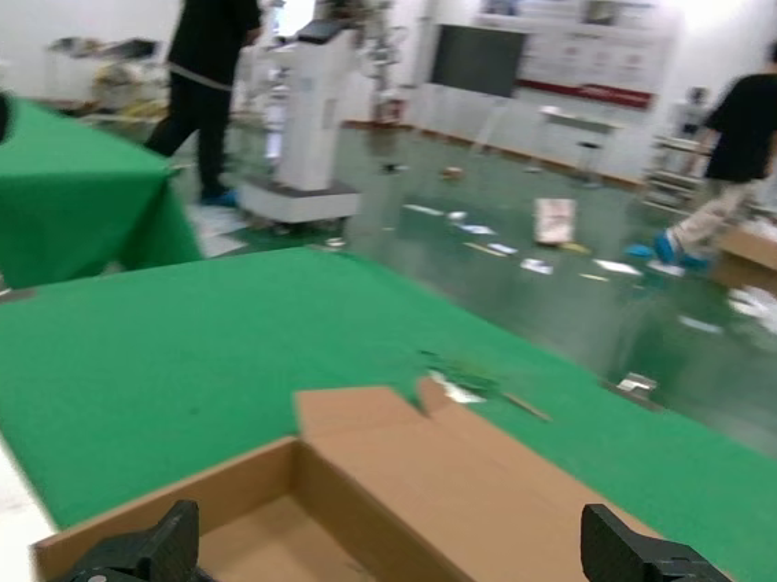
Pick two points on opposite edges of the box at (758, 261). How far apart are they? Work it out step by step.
True size: about 31.3 cm
Edge pixels: (753, 286), (764, 238)
Size in the image = sqrt((764 - 753)^2 + (286 - 238)^2) = 49 px
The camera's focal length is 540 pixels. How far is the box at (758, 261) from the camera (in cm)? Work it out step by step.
Distance = focal length * true size / size in the image = 540 * 31.3 / 49 = 344.9 cm
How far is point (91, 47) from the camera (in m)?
4.78
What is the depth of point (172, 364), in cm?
54.0
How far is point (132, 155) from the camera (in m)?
1.28
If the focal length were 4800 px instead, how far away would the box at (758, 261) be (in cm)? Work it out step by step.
Distance = focal length * true size / size in the image = 4800 * 31.3 / 49 = 3066.1 cm
